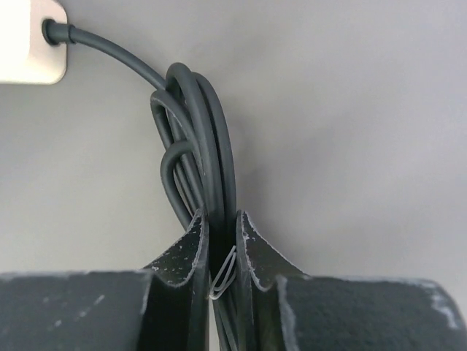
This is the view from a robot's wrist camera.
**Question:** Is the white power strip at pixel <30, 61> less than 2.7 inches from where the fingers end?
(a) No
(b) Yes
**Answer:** (a)

